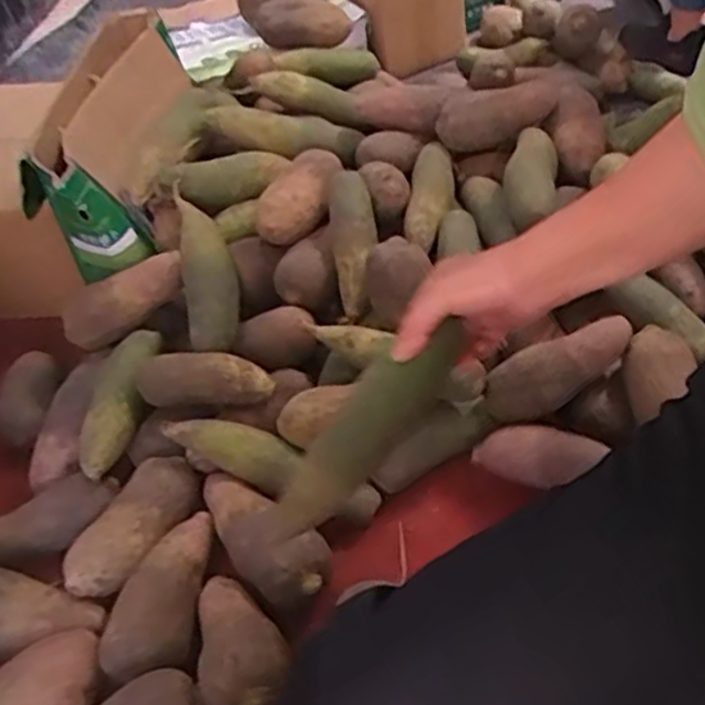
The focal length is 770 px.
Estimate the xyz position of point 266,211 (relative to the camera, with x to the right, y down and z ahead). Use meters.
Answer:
(-0.096, -0.161, 0.915)

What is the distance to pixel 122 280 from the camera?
91.7 centimetres

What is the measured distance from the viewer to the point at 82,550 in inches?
29.67

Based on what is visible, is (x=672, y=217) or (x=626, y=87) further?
(x=626, y=87)

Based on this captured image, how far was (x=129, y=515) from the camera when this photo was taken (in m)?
0.78

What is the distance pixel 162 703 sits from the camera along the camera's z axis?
621 mm

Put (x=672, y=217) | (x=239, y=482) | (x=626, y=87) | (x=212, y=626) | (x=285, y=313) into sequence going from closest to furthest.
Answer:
(x=672, y=217)
(x=212, y=626)
(x=239, y=482)
(x=285, y=313)
(x=626, y=87)

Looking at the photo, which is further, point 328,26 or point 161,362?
point 328,26

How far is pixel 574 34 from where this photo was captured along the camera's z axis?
133.5 centimetres

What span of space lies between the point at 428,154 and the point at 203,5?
0.75 meters

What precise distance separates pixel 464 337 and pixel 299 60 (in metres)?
0.91

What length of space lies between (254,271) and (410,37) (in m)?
0.76

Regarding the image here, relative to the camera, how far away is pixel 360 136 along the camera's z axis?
42.24 inches

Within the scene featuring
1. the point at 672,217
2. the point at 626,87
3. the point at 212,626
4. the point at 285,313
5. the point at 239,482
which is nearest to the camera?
the point at 672,217

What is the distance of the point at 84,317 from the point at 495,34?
101.4 cm

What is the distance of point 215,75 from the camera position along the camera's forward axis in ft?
4.42

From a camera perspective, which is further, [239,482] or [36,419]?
[36,419]

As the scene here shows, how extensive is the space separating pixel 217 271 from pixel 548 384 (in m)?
0.40

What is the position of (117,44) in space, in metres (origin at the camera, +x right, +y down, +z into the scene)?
(-0.321, -0.425, 1.146)

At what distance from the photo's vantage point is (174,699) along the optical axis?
2.045 feet

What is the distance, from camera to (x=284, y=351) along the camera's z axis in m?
0.91

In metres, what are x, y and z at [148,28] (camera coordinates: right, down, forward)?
(-0.284, -0.456, 1.166)

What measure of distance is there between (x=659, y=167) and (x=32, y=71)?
1.57 metres
